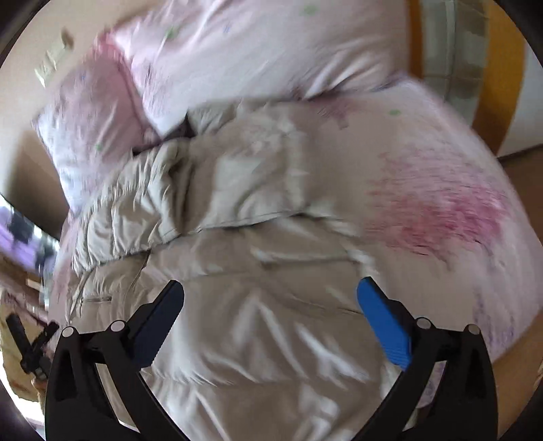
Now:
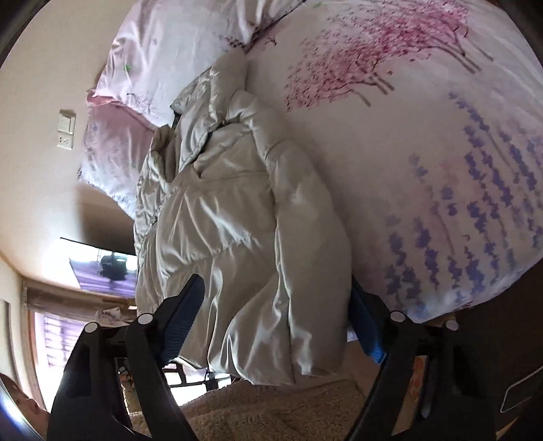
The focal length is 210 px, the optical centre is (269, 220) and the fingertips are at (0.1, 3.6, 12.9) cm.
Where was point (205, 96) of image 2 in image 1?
[278, 157]
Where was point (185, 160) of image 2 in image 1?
[221, 223]
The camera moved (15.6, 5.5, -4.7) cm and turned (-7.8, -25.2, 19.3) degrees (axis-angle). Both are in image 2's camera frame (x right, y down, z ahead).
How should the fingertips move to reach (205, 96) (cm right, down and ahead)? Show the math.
In image 1: (278, 157)
Lens distortion: too large to triangulate
Estimated depth ≈ 23.8 cm
Right of the camera ≈ -8.7 cm
Down from the camera ≈ -16.6 cm
Offset = (right, down, depth) - fingertips = (-8.7, -16.6, 23.8) - (0.1, 3.6, 12.9) = (-8.8, -20.2, 10.9) cm
Between the fingers? no
